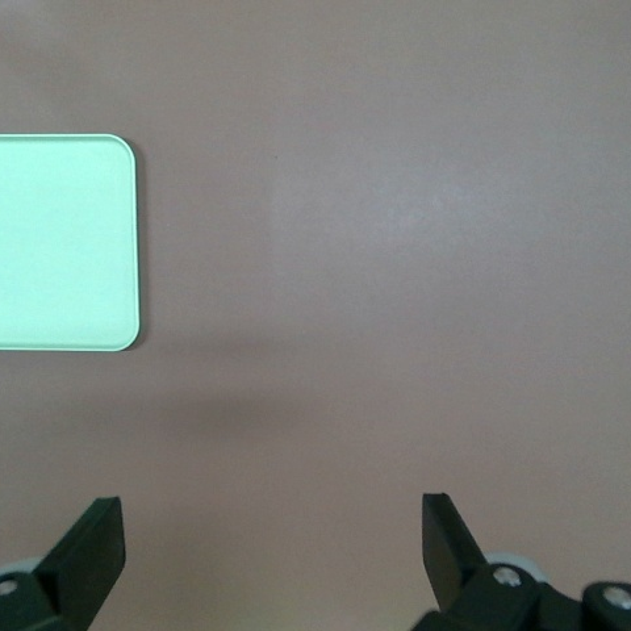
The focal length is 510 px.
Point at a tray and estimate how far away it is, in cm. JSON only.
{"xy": [9, 230], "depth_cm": 63.2}
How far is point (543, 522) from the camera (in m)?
0.66
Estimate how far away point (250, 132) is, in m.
0.61
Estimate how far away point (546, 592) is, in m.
0.10
